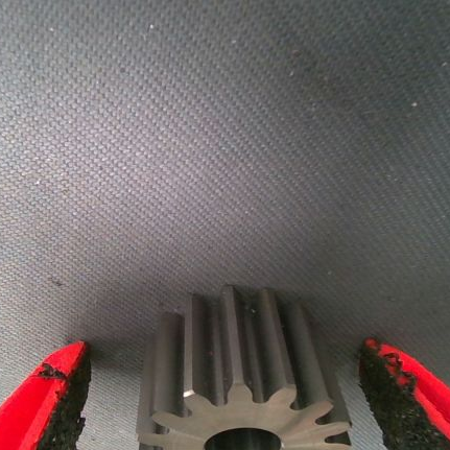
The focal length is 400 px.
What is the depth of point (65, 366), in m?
0.083
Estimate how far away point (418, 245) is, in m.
0.079
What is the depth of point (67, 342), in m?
0.093
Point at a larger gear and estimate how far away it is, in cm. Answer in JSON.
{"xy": [242, 424], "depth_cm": 7.3}
